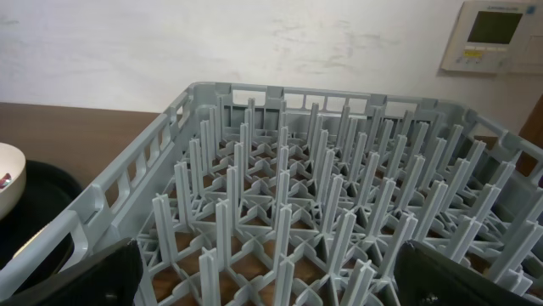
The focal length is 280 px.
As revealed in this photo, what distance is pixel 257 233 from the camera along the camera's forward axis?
310 millimetres

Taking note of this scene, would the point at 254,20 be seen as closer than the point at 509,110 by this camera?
Yes

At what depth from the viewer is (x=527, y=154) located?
14.51 inches

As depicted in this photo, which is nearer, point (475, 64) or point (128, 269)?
point (128, 269)

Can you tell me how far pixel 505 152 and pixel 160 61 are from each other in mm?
617

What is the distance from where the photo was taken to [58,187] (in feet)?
1.204

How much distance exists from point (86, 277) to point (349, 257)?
0.269 metres

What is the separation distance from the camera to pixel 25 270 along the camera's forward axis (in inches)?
6.41

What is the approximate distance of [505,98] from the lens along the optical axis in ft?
1.939

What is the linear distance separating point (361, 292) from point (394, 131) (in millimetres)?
367

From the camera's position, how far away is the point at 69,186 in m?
0.363

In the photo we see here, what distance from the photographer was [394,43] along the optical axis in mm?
543

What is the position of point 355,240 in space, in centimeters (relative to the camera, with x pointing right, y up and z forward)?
(9.7, -9.9, 30.9)

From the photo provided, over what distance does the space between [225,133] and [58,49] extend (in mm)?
398

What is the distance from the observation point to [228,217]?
0.248m

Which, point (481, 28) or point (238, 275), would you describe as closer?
point (238, 275)

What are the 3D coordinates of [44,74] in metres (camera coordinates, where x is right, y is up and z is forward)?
(-0.485, 0.167, 0.588)

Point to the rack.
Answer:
(280, 171)
